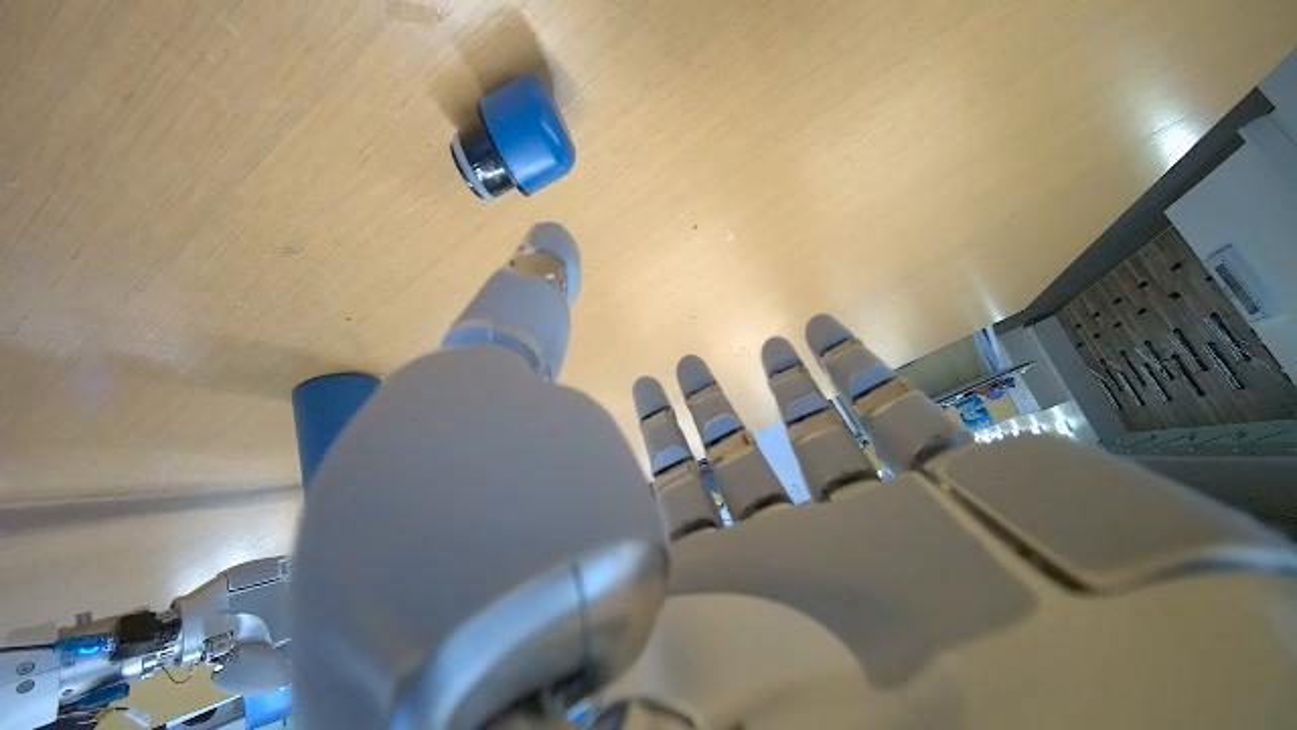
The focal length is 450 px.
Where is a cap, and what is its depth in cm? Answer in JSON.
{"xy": [509, 140], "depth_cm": 21.0}
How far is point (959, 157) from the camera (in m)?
0.42
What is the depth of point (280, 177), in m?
0.22
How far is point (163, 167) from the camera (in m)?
0.20
